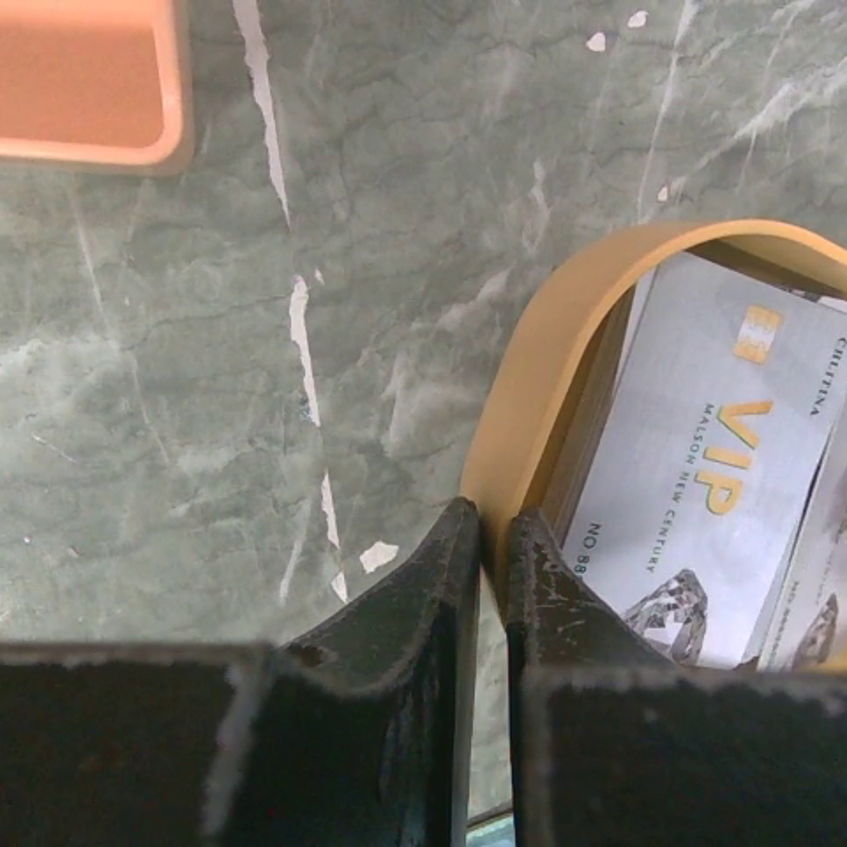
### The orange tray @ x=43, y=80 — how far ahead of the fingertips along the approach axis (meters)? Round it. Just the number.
0.04

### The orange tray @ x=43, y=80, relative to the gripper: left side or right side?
left

